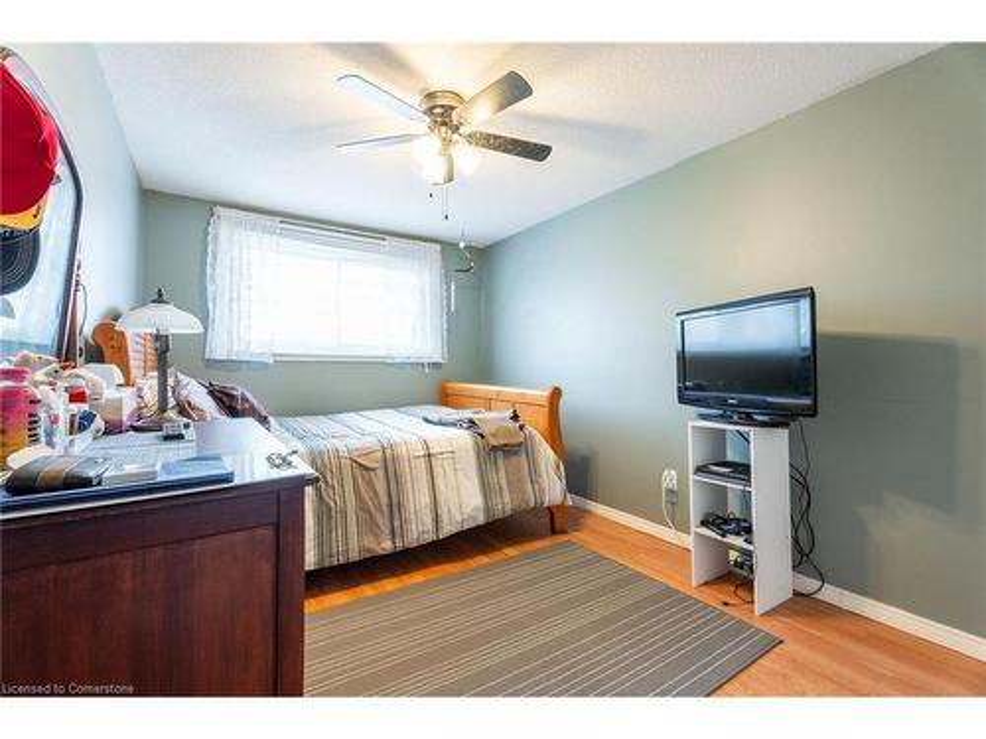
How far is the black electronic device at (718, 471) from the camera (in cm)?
207.5
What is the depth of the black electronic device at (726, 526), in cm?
207.6
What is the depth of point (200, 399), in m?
1.96
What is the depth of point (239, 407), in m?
2.30
